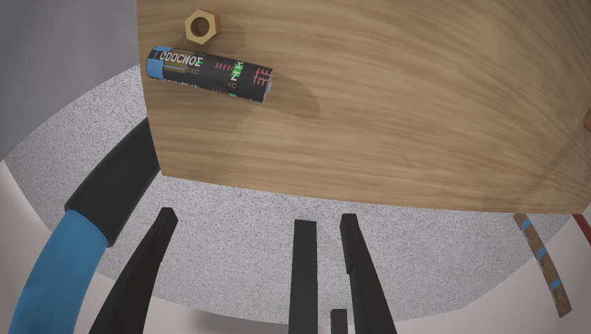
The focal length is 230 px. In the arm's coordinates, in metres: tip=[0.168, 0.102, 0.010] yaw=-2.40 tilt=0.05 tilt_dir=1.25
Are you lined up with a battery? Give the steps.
Battery: pixel (210, 72)
Where the gripper would land: (266, 161)
Error right in the picture: about -0.021 m
Error up in the picture: about 0.064 m
Picture right, in the arm's axes = (cos(yaw), sin(yaw)) = (cos(-2.40), sin(-2.40)) = (-0.737, -0.675)
Picture up, in the arm's axes = (-sin(yaw), cos(yaw)) = (0.675, -0.737)
Move = error right * picture right + error up * picture up = -0.021 * (-0.737, -0.675) + 0.064 * (0.675, -0.737) = (0.059, -0.033) m
Goal = tip + move = (0.168, 0.102) + (0.059, -0.033) = (0.227, 0.069) m
Distance to move = sqrt(0.059^2 + (-0.033)^2) = 0.068 m
Lined up (within 0.02 m)? 0.068 >= 0.02, so no
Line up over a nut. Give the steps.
Nut: pixel (194, 26)
Where the gripper would land: (266, 161)
Error right in the picture: about -0.033 m
Error up in the picture: about 0.087 m
Picture right, in the arm's axes = (cos(yaw), sin(yaw)) = (cos(-2.40), sin(-2.40)) = (-0.737, -0.675)
Picture up, in the arm's axes = (-sin(yaw), cos(yaw)) = (0.675, -0.737)
Move = error right * picture right + error up * picture up = -0.033 * (-0.737, -0.675) + 0.087 * (0.675, -0.737) = (0.083, -0.042) m
Goal = tip + move = (0.168, 0.102) + (0.083, -0.042) = (0.251, 0.060) m
Distance to move = sqrt(0.083^2 + (-0.042)^2) = 0.093 m
Lined up to begin with (within 0.02 m)? 0.093 >= 0.02, so no
